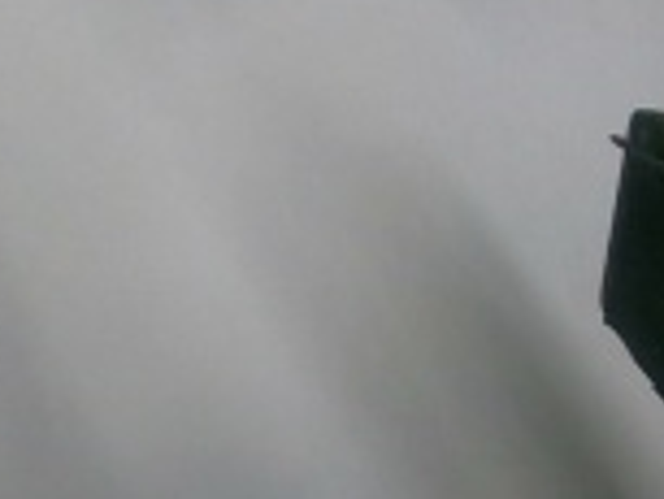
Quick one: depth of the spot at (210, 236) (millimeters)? Roughly 146 millimeters.
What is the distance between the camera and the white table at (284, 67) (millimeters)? Roughly 152 millimeters.
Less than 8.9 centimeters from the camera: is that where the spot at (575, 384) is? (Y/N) N.
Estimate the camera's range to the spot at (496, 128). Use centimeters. Roughly 14.7 centimeters.
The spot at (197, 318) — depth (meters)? Roughly 0.143 meters.
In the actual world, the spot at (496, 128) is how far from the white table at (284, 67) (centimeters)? Roughly 3.5 centimeters.
